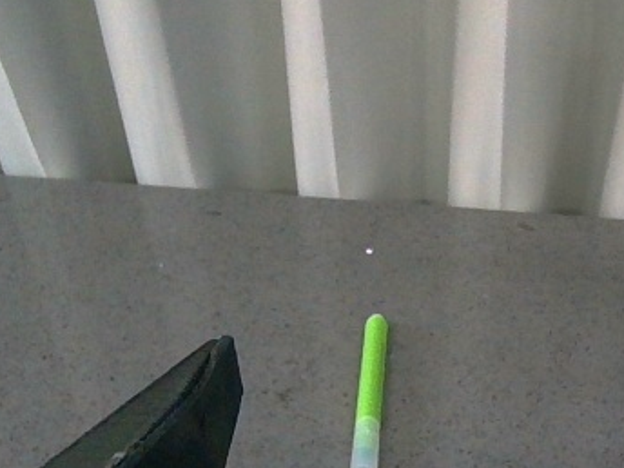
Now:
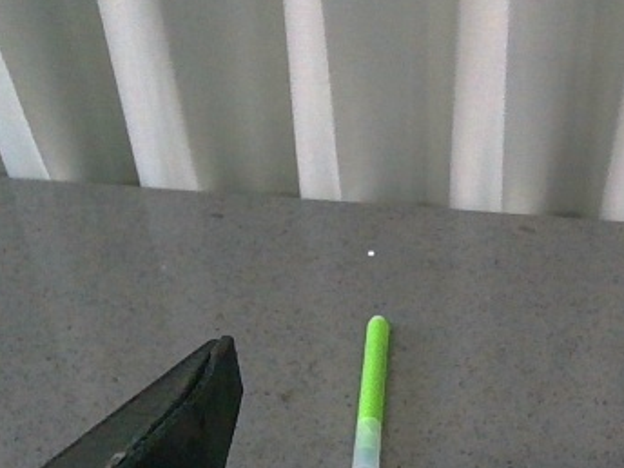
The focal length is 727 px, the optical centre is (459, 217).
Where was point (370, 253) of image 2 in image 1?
[369, 250]
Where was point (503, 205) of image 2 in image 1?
[502, 203]
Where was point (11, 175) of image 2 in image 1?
[7, 172]
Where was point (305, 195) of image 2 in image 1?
[303, 192]
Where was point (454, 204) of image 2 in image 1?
[452, 201]
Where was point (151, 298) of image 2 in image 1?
[148, 296]
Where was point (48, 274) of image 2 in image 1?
[44, 273]
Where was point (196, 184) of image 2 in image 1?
[194, 181]
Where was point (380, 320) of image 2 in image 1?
[378, 318]
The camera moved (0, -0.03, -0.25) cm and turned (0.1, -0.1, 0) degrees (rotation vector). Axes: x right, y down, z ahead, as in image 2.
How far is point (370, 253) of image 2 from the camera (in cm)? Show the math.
Same point in image 1: (369, 250)
Lens distortion: small
Corrected for the turn = (369, 250) rotated by (-0.1, 0.1, 0) degrees = (370, 251)
Disparity in y = 251 - 253 = -2 px, too small to triangulate
Estimated depth: about 61.7 cm
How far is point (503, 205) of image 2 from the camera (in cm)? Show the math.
Same point in image 1: (502, 203)
Lens distortion: small
Corrected for the turn = (502, 203) rotated by (-0.1, 0.1, 0) degrees = (503, 204)
Disparity in y = 204 - 205 = -1 px, too small to triangulate
Estimated depth: about 67.4 cm
